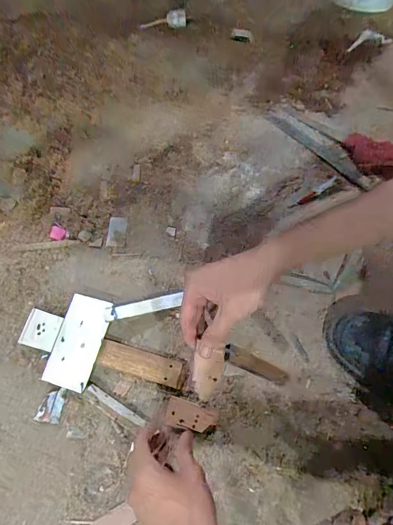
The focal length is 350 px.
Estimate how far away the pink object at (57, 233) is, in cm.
57.5
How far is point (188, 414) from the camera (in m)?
0.46
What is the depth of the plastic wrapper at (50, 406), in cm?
46.0
